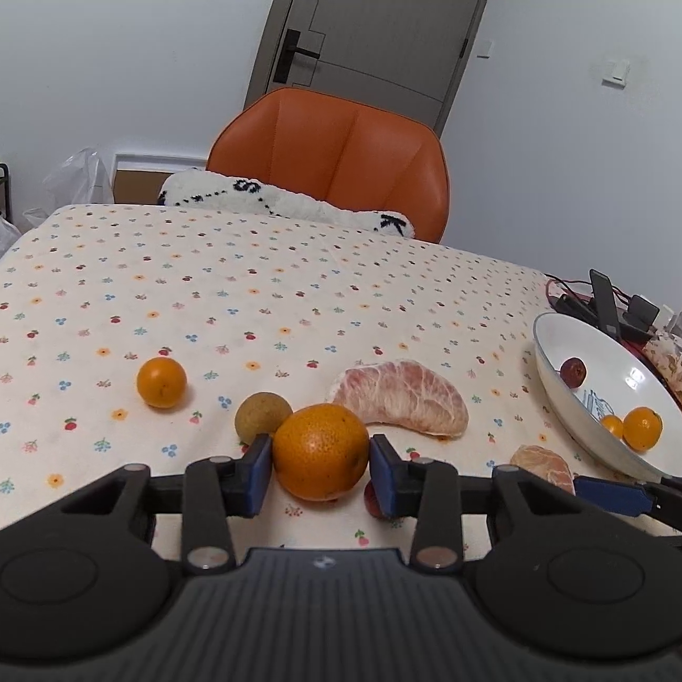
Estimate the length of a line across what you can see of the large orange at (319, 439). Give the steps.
True size ≈ 4.0 cm
Opposite edges: (317, 404), (325, 502)
Apparent size = √((325 − 317)² + (502 − 404)²) = 98 px
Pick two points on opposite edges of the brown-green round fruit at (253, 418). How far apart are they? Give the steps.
True size ≈ 2.8 cm
Opposite edges: (235, 427), (288, 402)
Apparent size = √((288 − 235)² + (427 − 402)²) = 59 px
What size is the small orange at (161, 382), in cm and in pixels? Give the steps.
True size ≈ 2.7 cm
Opposite edges: (161, 355), (161, 411)
Apparent size = 411 − 355 = 56 px
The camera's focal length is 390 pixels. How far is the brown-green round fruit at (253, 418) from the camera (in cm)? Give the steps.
Distance = focal length × true size / apparent size = 390 × 2.8 / 59 = 18.5 cm
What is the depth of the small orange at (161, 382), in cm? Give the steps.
Distance = focal length × true size / apparent size = 390 × 2.7 / 56 = 18.8 cm
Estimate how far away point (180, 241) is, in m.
0.330
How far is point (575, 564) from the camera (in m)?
0.050
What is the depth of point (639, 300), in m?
0.599
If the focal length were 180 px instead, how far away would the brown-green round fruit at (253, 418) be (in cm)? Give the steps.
Distance = focal length × true size / apparent size = 180 × 2.8 / 59 = 8.5 cm
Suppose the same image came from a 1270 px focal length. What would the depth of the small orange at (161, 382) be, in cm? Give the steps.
Distance = focal length × true size / apparent size = 1270 × 2.7 / 56 = 61.2 cm
